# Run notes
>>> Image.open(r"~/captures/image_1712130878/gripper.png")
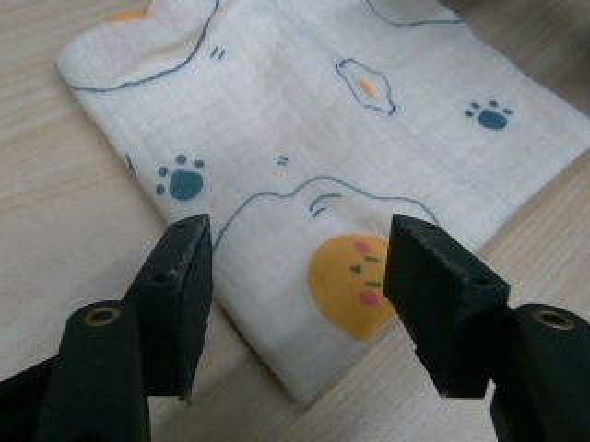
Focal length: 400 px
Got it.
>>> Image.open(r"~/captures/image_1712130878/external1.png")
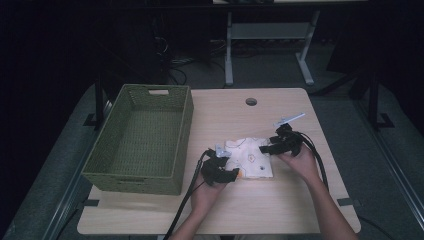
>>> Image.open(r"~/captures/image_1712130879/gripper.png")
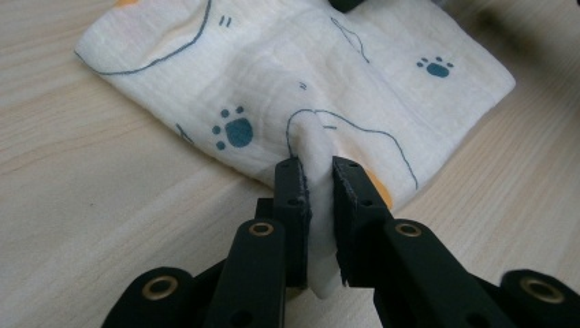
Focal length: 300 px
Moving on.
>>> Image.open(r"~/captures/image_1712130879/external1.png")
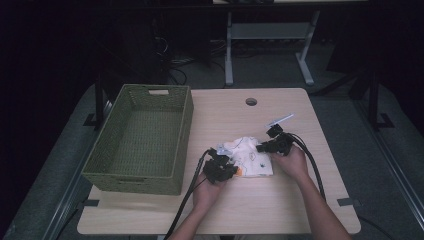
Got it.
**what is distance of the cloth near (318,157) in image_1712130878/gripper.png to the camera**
approx. 5.3 inches

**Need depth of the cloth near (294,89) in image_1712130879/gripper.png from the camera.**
approx. 3.9 inches

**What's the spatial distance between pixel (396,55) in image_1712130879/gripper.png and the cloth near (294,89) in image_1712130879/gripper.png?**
approx. 2.6 inches

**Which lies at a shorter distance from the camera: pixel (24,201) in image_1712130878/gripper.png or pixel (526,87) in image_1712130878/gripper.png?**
pixel (24,201) in image_1712130878/gripper.png

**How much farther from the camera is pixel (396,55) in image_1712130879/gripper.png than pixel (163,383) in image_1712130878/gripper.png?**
2.8 inches

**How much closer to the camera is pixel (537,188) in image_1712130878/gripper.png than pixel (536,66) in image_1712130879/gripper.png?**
1.6 inches

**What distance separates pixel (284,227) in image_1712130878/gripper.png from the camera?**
approx. 4.8 inches

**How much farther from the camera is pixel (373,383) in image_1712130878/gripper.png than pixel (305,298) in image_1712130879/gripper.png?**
1.2 inches

